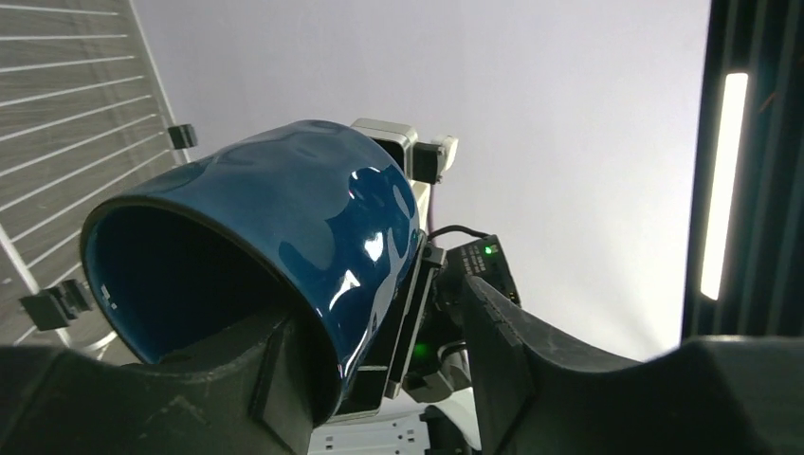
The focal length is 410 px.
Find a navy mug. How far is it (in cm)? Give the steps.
Location: (291, 208)
Edge pixels: (91, 212), (404, 276)
Size in the image = sqrt((404 - 91)**2 + (276 - 212)**2) = 319 px
Physical size ~ 9.0 cm
Depth = focal length * physical size / size in the image = 410 * 9.0 / 319 = 11.6 cm
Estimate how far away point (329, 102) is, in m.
0.67
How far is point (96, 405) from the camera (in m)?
0.04
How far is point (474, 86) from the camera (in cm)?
67.9
